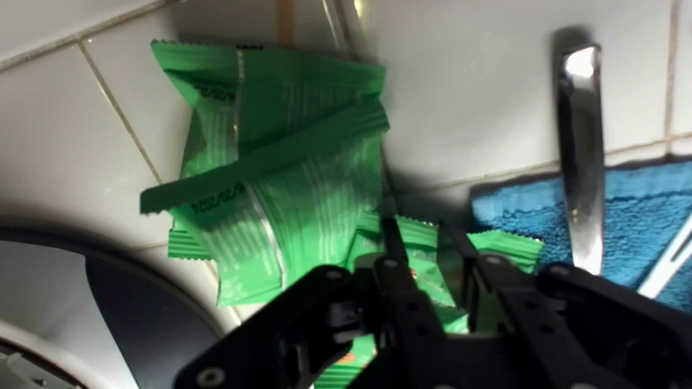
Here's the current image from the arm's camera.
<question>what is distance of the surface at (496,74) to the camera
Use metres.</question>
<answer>0.149 m</answer>
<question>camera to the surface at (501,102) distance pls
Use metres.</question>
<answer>0.154 m</answer>
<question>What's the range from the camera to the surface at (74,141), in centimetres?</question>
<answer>19.1 cm</answer>
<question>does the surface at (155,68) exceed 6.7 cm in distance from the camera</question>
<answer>Yes</answer>
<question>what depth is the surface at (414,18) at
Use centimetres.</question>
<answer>14.3 cm</answer>
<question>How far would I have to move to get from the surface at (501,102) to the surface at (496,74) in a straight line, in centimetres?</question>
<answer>1.1 cm</answer>
